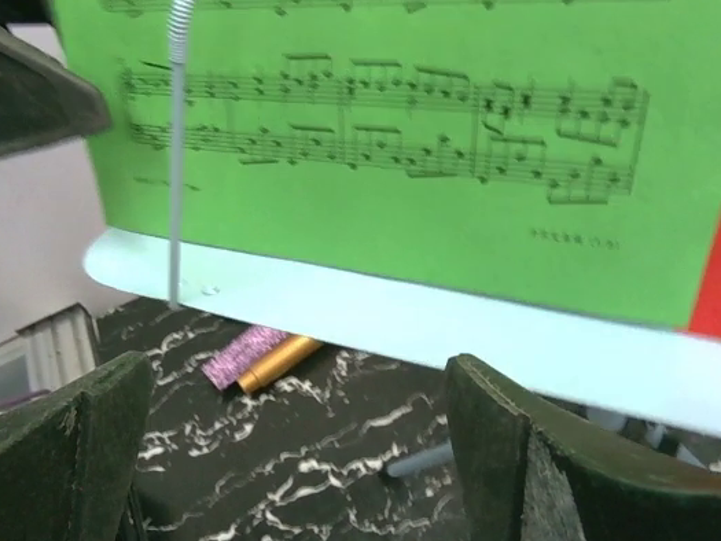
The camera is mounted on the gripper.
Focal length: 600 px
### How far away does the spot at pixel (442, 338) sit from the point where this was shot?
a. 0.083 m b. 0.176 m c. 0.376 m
b

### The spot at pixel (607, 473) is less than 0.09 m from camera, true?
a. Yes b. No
a

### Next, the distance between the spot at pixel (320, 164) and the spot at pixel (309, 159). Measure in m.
0.004 m

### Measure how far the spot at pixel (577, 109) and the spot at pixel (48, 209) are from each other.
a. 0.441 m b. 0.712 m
b

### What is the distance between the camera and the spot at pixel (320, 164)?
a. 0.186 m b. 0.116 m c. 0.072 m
a

